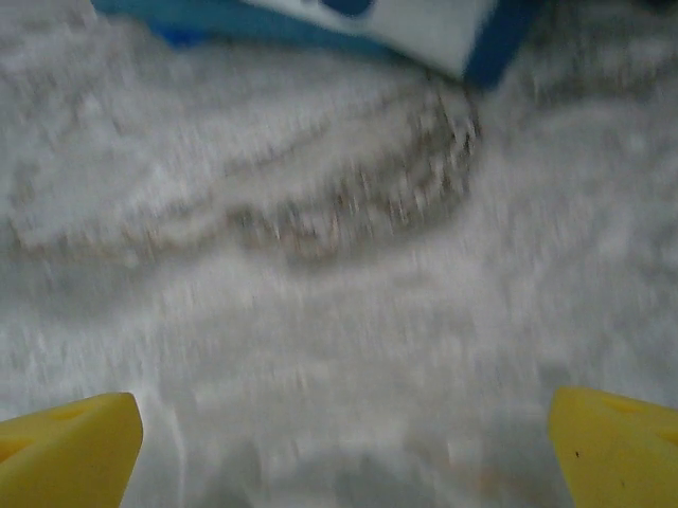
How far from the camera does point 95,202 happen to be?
0.181 meters

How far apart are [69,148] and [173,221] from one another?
0.256 ft

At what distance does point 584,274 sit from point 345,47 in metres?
0.144

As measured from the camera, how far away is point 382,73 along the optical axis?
20.8 centimetres

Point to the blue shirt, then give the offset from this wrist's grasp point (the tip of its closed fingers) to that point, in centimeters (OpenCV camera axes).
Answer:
[318, 21], offset (-1.1, -13.8, 8.8)

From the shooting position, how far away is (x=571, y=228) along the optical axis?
0.156m

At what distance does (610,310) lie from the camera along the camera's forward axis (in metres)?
0.139

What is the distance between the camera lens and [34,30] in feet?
0.835

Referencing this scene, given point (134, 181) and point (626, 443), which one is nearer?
point (626, 443)

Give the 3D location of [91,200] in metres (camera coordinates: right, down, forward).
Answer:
(-0.110, -0.024, 0.182)

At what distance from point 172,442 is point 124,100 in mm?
175

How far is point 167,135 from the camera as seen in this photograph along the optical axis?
0.198 meters

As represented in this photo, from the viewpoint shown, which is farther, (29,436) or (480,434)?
(480,434)

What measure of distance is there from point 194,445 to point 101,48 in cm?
23.2

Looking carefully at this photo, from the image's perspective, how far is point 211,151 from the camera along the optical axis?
19.0 centimetres

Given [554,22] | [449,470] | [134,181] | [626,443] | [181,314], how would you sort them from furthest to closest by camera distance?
1. [554,22]
2. [134,181]
3. [181,314]
4. [449,470]
5. [626,443]

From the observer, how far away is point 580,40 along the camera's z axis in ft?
0.683

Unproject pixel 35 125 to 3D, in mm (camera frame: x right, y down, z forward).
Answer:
(-157, -66, 210)
